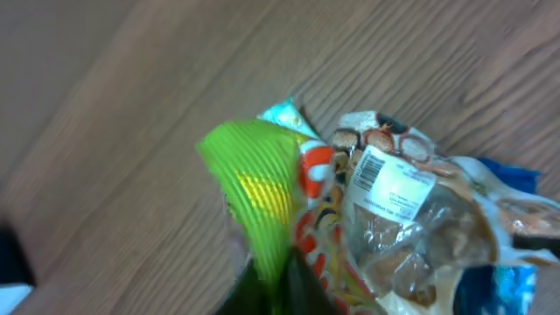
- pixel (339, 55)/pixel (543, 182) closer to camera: pixel (543, 182)
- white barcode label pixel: (385, 179)
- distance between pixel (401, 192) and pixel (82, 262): 38.3 centimeters
